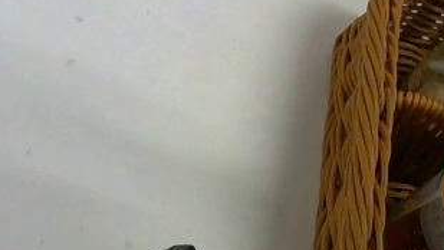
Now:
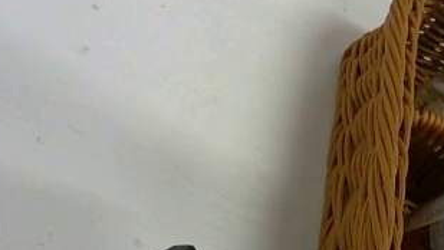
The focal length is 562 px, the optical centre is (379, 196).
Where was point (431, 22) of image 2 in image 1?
[423, 0]
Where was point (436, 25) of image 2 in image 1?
[428, 2]
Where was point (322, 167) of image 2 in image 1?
[317, 158]
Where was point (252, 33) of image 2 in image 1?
[240, 30]
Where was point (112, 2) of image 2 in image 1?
[97, 13]
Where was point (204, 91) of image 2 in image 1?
[192, 92]
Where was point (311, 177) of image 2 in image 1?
[305, 169]
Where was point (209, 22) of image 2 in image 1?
[195, 23]
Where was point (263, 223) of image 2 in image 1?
[257, 218]
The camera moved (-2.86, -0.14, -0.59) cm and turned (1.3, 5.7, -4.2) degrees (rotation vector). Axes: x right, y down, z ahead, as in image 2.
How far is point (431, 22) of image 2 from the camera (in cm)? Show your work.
Match in image 1: (423, 0)
Lens distortion: small
With the camera's turn undone = (423, 0) rotated by (-1.3, -5.7, 4.2) degrees = (381, 17)
Disparity in x = 381 − 431 = -50 px
Pixels from centre = 381 − 379 = 2 px
Depth = (focal length × move right − pixels from centre × move ahead) ÷ disparity = (562 × (-2.86) − 2 × (-0.59)) ÷ (-50) = (-1607.32 − (-1.18)) ÷ (-50) = -1606.14 ÷ (-50) = 32.1 cm
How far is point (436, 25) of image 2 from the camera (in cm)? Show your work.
Match in image 1: (428, 2)
Lens distortion: small
With the camera's turn undone = (428, 2) rotated by (-1.3, -5.7, 4.2) degrees = (385, 19)
Disparity in x = 385 − 436 = -51 px
Pixels from centre = 385 − 379 = 6 px
Depth = (focal length × move right − pixels from centre × move ahead) ÷ disparity = (562 × (-2.86) − 6 × (-0.59)) ÷ (-51) = (-1607.32 − (-3.54)) ÷ (-51) = -1603.78 ÷ (-51) = 31.4 cm
